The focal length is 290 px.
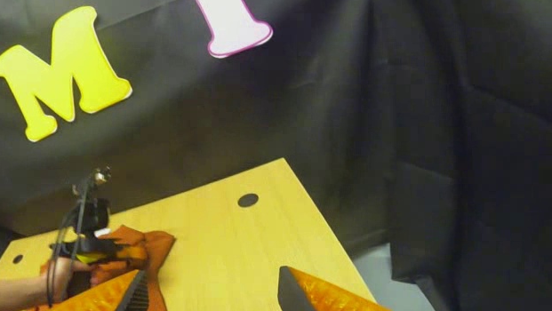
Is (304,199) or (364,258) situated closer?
(304,199)

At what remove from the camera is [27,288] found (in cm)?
29.4

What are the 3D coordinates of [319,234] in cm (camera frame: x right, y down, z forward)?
(9.2, 17.6, 55.0)

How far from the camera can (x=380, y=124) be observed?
2.882 feet

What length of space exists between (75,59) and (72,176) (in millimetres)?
381

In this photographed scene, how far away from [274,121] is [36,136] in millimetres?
684

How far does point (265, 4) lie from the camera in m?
0.65

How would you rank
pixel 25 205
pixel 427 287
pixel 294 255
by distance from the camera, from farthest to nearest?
pixel 427 287
pixel 25 205
pixel 294 255

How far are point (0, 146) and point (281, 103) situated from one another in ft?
2.81

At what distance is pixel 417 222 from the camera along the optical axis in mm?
902

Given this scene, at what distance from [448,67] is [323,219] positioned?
54.0cm

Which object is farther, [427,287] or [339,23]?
[427,287]

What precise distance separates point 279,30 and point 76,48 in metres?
0.53

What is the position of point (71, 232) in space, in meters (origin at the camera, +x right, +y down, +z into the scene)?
(-0.654, 0.295, 0.730)

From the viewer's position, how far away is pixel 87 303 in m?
0.09

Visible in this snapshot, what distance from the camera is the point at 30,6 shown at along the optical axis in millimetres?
447

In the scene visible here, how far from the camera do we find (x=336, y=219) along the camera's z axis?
1.00m

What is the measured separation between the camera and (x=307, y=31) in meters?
0.71

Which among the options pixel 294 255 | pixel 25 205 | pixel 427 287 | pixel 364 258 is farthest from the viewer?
pixel 364 258

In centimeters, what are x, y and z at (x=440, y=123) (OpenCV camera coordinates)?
(48.3, -10.2, 72.5)

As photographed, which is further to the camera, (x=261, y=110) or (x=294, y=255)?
(x=261, y=110)

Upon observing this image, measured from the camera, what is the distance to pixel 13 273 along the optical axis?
54.8 cm

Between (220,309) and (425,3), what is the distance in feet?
2.92
